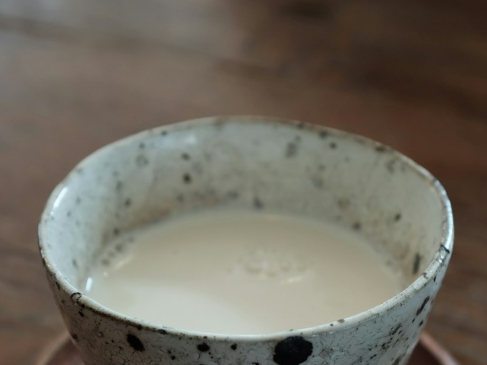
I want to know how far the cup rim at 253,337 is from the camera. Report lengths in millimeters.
324
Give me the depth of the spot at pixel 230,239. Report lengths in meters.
0.413
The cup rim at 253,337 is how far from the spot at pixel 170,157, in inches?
4.0
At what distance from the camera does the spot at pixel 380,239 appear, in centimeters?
40.4
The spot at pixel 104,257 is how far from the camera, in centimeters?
40.2
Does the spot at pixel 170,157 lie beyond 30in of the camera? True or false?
false
